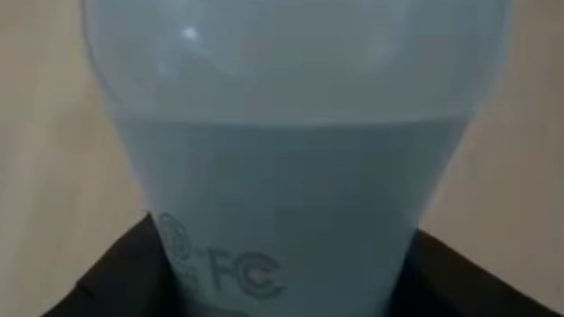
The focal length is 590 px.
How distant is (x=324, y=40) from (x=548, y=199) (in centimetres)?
29.1

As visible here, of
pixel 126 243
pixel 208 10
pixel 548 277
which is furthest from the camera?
pixel 548 277

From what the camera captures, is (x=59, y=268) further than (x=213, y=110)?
Yes

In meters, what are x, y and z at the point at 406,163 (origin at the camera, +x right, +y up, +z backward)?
(0.014, 0.000, -0.067)

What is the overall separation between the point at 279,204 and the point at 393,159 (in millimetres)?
13

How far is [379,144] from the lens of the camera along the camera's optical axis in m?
0.064

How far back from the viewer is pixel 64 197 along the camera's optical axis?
321 mm

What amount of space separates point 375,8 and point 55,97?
1.031 ft

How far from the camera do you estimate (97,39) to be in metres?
0.068

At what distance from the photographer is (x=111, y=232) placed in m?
0.316

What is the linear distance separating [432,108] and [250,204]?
22 mm

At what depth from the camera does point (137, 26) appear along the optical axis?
0.208 feet

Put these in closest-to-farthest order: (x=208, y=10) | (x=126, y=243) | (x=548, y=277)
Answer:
1. (x=208, y=10)
2. (x=126, y=243)
3. (x=548, y=277)

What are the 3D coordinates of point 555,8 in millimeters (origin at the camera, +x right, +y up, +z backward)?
(154, 86, -347)

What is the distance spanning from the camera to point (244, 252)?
0.070 meters

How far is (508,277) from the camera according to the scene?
307mm

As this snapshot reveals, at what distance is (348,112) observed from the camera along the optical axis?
0.062 meters

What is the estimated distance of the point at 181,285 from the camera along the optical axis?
8.0 cm

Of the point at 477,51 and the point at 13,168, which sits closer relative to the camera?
the point at 477,51

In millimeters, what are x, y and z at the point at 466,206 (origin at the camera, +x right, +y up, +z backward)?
(94, -24, -317)

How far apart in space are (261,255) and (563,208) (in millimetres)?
286

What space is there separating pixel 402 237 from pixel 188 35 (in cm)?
3.8

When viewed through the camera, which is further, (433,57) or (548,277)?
(548,277)
